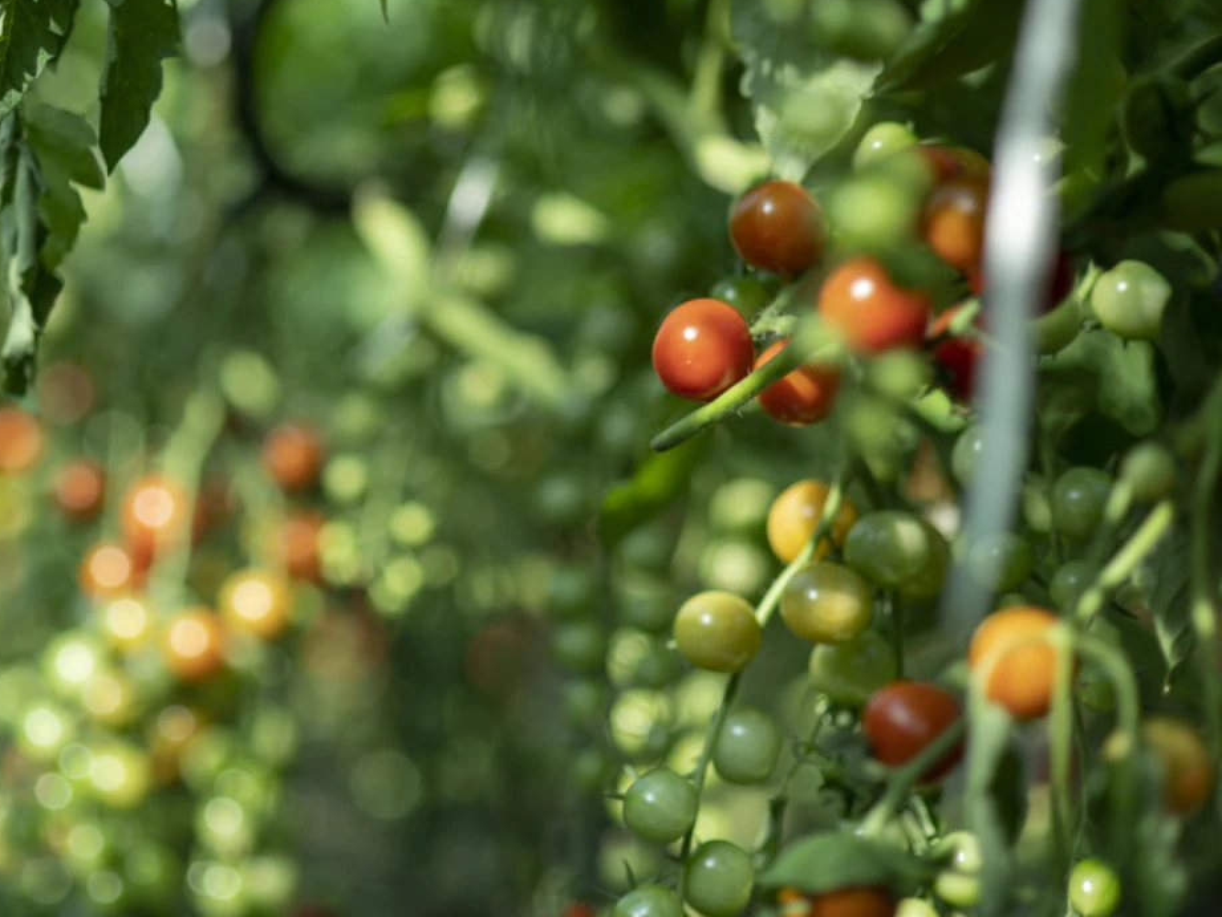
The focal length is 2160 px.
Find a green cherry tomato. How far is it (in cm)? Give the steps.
Position in the image: (894, 548)
Opposite edges: (845, 544), (949, 552)
Span in the image = √((949 - 845)² + (552 - 544)²) = 104 px
Actual span ≈ 2.7 cm
Distance = focal length · actual span / span in the image = 2160 · 2.7 / 104 = 56.1 cm
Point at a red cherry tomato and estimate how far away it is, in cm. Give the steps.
Position in the image: (872, 308)
Opposite edges: (824, 280), (922, 335)
Span in the image = √((922 - 824)² + (335 - 280)²) = 112 px
Actual span ≈ 2.7 cm
Distance = focal length · actual span / span in the image = 2160 · 2.7 / 112 = 52.1 cm
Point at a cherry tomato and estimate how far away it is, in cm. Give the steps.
Position in the image: (1017, 660)
Opposite edges: (1009, 607), (1024, 719)
Span in the image = √((1024 - 1009)² + (719 - 607)²) = 113 px
Actual span ≈ 2.6 cm
Distance = focal length · actual span / span in the image = 2160 · 2.6 / 113 = 49.7 cm
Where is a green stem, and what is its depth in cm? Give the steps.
Position in the image: (1127, 559)
Opposite edges: (1078, 619), (1172, 502)
Span in the image = √((1172 - 1078)² + (619 - 502)²) = 150 px
Actual span ≈ 3.4 cm
Distance = focal length · actual span / span in the image = 2160 · 3.4 / 150 = 49.0 cm
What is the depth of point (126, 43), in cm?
58.8
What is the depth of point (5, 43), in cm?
56.1
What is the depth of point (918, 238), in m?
0.530
